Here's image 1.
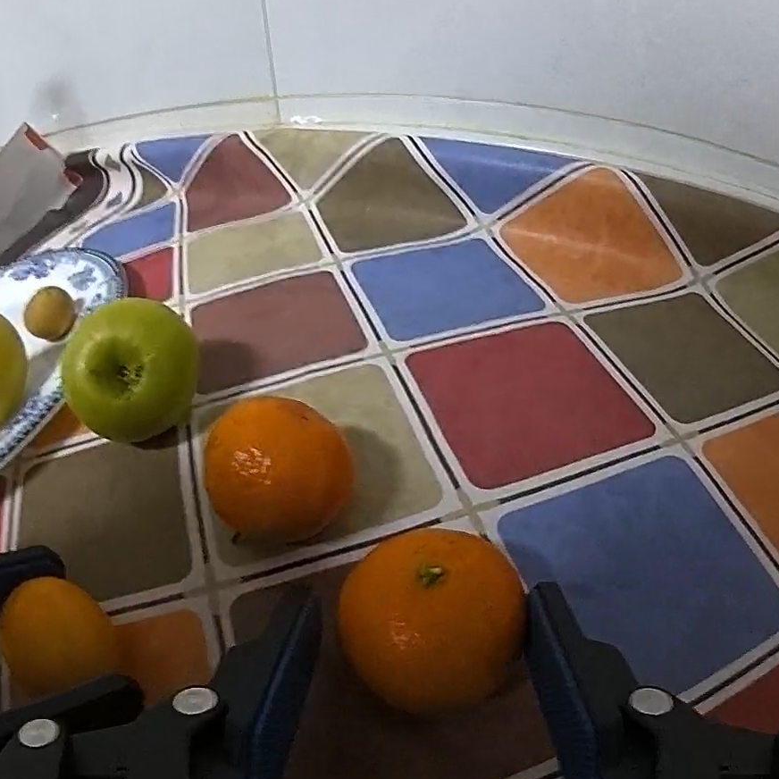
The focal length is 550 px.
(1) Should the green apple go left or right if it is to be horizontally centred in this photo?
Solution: Right.
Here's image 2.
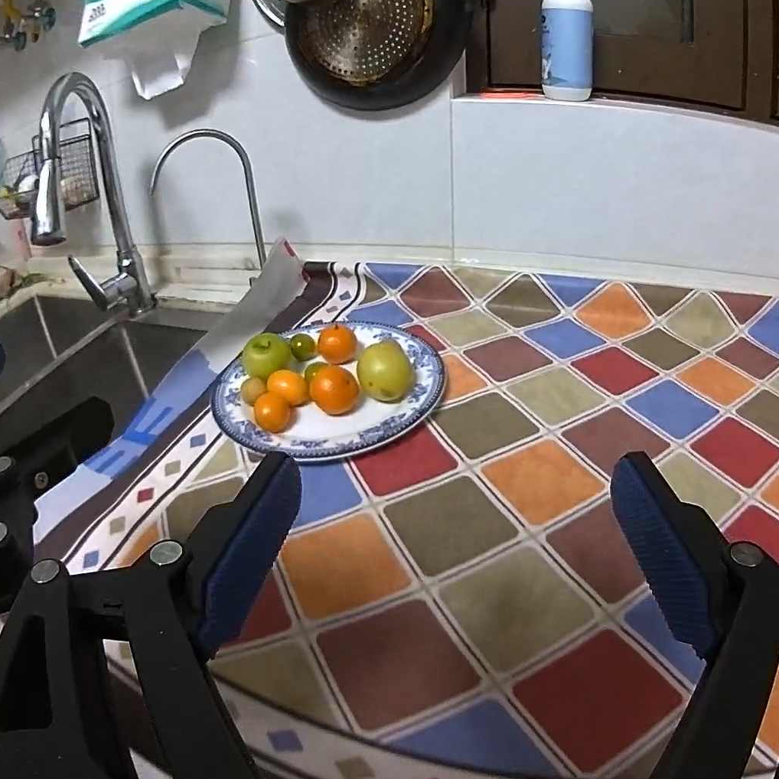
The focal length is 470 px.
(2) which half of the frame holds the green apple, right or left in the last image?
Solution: Left.
